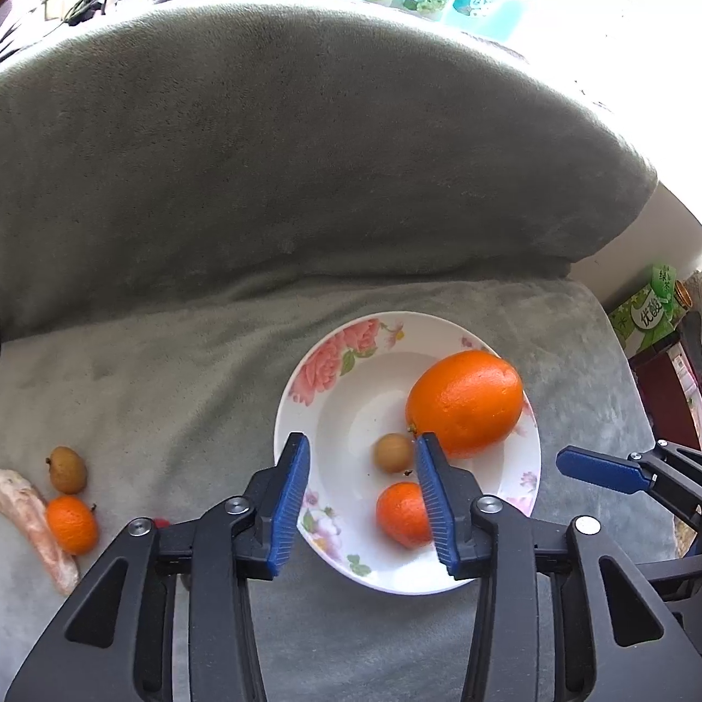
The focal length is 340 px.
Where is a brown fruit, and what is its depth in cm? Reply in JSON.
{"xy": [392, 451], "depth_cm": 19.4}
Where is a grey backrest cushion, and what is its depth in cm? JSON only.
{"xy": [183, 148], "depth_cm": 12.8}
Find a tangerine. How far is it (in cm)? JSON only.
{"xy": [468, 400], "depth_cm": 17.4}
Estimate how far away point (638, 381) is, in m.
0.587
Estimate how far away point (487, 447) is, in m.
0.184
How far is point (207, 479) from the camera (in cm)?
17.4
